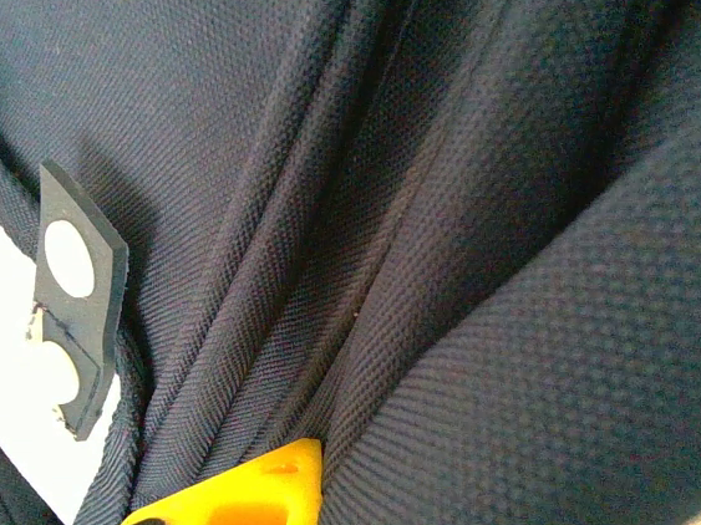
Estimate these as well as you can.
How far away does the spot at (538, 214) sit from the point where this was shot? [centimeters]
~6.6cm

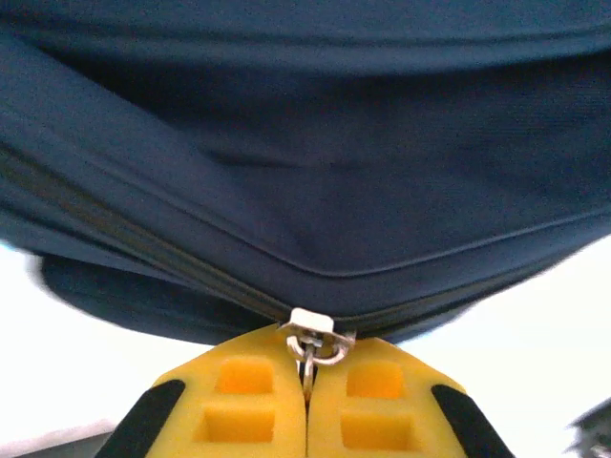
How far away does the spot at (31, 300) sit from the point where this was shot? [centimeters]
~15.6cm

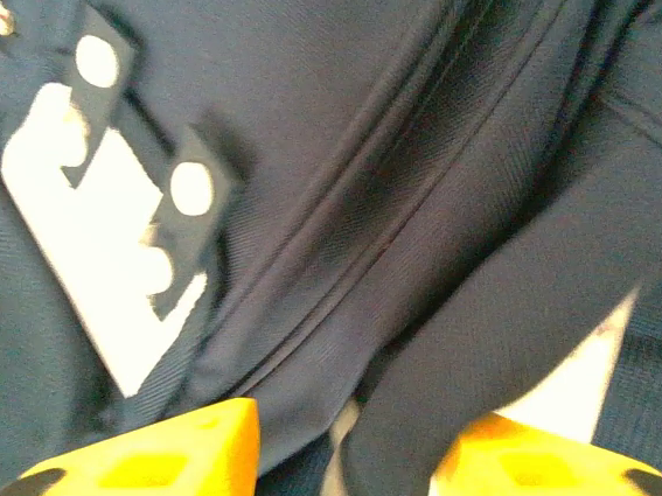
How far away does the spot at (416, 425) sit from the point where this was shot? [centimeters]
~7.9cm

